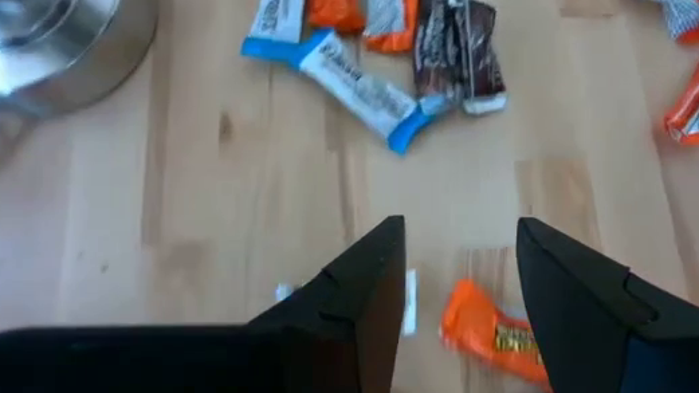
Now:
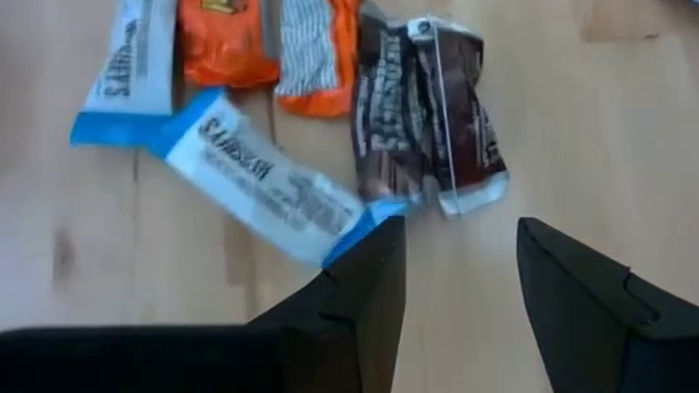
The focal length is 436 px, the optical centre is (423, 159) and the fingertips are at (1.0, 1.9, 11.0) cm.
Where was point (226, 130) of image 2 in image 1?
[335, 51]
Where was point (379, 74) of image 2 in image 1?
[429, 25]
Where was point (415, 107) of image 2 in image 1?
[451, 46]
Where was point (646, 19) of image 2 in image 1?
[604, 4]
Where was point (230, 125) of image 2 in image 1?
[337, 49]
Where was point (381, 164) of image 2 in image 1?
[430, 76]
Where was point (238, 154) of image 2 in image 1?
[342, 66]
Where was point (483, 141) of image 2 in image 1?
[492, 69]
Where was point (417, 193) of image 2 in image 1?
[451, 93]
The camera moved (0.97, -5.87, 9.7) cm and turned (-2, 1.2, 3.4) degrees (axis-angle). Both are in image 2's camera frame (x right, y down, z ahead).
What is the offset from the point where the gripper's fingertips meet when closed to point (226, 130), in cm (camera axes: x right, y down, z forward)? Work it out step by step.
Match in image 1: (335, 51)
Lens distortion: small
With the camera's turn undone = (335, 51) rotated by (2, -1.2, -3.4) degrees = (318, 40)
Parallax in x = 318 - 226 = 92 px
Pixels from centre = 318 - 423 = -105 px
Depth = (focal length · move right - pixels from centre · move ahead) / parallax = (436 · 0.97 - (-105) · 9.7) / 92 = (422.92 - (-1018.5)) / 92 = 1441.42 / 92 = 15.7 cm
Right of the camera = (x - centre x) · depth / focal length = (226 - 423) · 15.7 / 436 = -7.1 cm
Down from the camera = (y - centre y) · depth / focal length = (130 - 159) · 15.7 / 436 = -1.0 cm
From the fingertips = (right, down, depth) - fingertips = (-7.1, -1.0, 15.7) - (1.0, 1.9, 11.0) = (-8.1, -2.9, 4.7) cm
Would closing now pinch that exact spot? no
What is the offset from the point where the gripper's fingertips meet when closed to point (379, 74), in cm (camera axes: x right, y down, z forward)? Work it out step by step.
Match in image 1: (429, 25)
Lens distortion: small
With the camera's turn undone = (429, 25) rotated by (2, -1.2, -3.4) degrees = (411, 8)
Parallax in y = 8 - 74 = -66 px
Pixels from centre = 8 - 159 = -151 px
Depth = (focal length · move down - pixels from centre · move ahead) / parallax = (436 · (-5.87) - (-151) · 9.7) / (-66) = (-2559.32 - (-1464.7)) / (-66) = -1094.62 / (-66) = 16.6 cm
Right of the camera = (x - centre x) · depth / focal length = (379 - 423) · 16.6 / 436 = -1.7 cm
Down from the camera = (y - centre y) · depth / focal length = (74 - 159) · 16.6 / 436 = -3.2 cm
From the fingertips = (right, down, depth) - fingertips = (-1.7, -3.2, 16.6) - (1.0, 1.9, 11.0) = (-2.7, -5.1, 5.6) cm
Would closing now pinch that exact spot? no
